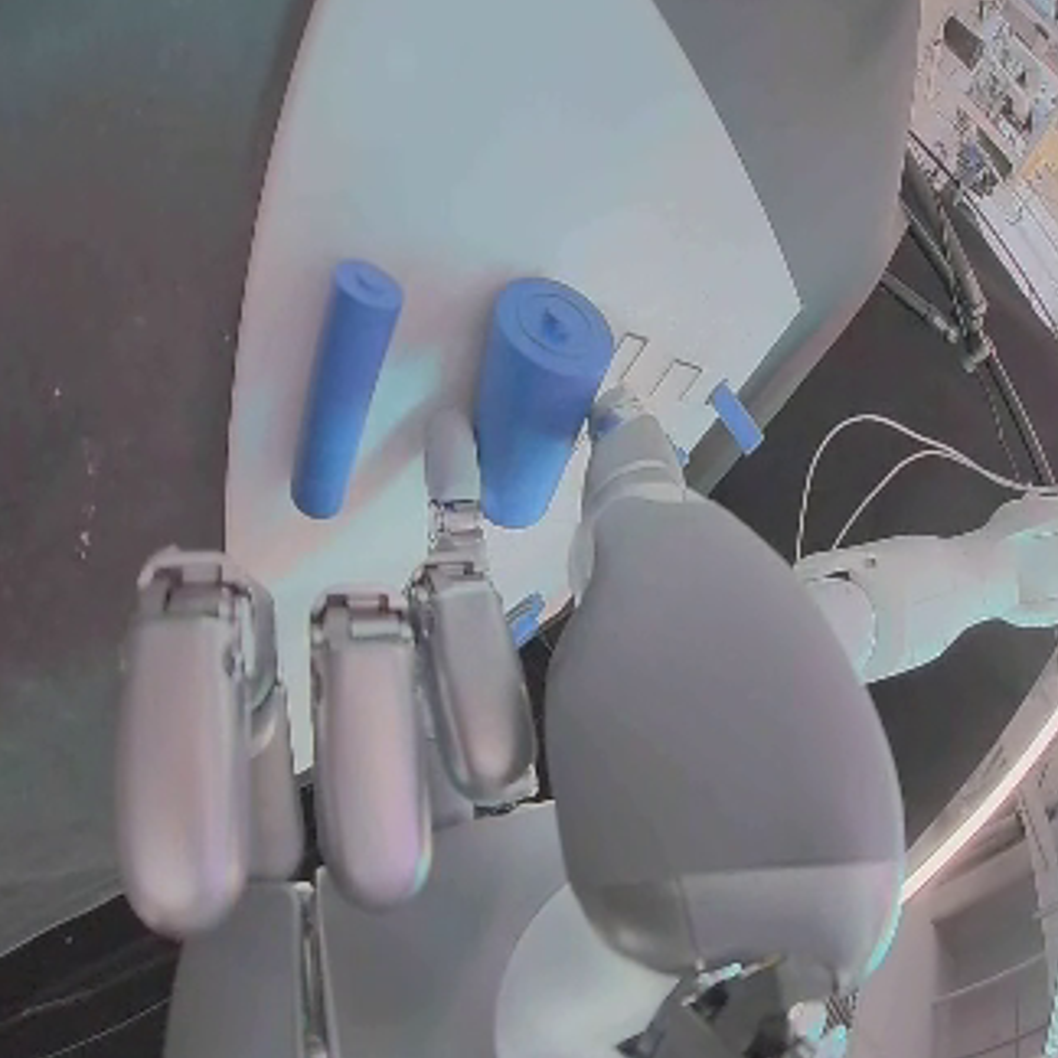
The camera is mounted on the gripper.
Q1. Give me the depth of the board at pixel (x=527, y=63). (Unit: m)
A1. around 0.067 meters

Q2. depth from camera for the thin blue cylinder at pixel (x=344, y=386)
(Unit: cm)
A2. around 7.9 centimeters

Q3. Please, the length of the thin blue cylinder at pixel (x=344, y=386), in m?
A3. around 0.049 meters

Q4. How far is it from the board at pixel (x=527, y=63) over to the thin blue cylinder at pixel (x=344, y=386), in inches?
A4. around 2.5 inches

